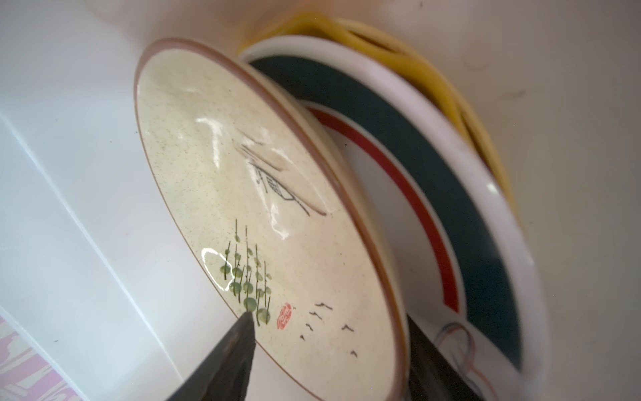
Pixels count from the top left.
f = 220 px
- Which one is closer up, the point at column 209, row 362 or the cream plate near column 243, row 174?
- The point at column 209, row 362 is closer.
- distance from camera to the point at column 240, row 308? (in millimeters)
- Its depth is about 162 mm.
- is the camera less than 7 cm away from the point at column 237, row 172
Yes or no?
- no
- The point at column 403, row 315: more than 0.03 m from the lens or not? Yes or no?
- yes
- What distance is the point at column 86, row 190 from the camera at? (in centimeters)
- I'd estimate 14.0 cm.
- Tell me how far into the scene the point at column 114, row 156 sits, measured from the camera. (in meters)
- That's 0.143 m.
